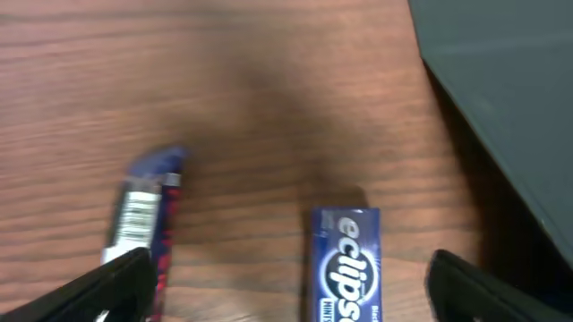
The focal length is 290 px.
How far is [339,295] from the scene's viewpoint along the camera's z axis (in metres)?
0.151

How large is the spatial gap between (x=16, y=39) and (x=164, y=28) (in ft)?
0.344

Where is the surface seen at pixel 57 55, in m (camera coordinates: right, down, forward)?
(-0.165, -0.076, 0.205)

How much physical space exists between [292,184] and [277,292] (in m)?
0.065

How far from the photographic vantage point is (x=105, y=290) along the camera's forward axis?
0.071 metres

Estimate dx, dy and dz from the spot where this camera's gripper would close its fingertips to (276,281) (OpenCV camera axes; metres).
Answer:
(-0.007, 0.038, 0.079)

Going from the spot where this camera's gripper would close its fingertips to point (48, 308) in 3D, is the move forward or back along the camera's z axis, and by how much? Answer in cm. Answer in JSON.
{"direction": "back", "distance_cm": 3.8}

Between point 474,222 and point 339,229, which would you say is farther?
point 474,222

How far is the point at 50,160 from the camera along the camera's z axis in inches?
7.42

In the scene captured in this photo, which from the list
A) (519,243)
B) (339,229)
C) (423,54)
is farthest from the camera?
(423,54)

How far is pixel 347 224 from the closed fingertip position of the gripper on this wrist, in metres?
0.072

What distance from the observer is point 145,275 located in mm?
90

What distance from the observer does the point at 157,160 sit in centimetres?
16.8

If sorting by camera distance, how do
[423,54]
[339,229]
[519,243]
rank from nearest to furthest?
[339,229]
[519,243]
[423,54]

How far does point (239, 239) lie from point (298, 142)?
7.2 centimetres

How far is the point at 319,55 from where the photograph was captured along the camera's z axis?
20.8 centimetres

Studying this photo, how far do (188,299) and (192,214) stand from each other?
5.0cm

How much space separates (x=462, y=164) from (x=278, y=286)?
0.468ft

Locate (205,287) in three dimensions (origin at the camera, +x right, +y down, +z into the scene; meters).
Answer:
(-0.050, 0.075, 0.173)

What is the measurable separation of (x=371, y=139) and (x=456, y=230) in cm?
7.8

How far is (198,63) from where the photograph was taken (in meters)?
0.205

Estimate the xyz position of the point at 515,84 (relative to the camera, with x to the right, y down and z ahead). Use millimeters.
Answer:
(145, -50, 184)

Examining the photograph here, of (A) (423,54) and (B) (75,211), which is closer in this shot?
(B) (75,211)

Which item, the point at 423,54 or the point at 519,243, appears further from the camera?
the point at 423,54

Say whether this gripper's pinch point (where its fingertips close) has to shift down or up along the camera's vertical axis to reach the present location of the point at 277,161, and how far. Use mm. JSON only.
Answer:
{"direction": "up", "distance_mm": 34}

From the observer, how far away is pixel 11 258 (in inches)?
6.90

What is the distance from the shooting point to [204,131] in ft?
0.637
